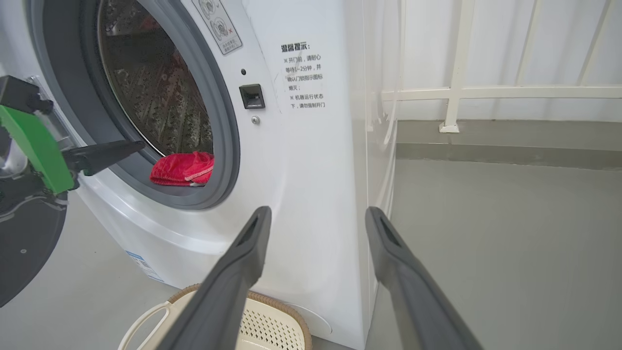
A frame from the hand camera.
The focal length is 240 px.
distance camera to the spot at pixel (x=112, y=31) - 38.0 cm
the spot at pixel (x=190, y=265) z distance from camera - 44.2 cm
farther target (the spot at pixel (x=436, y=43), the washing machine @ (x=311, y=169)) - the spot at pixel (x=436, y=43)
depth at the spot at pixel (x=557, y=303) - 42.9 cm
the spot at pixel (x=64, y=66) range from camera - 32.0 cm
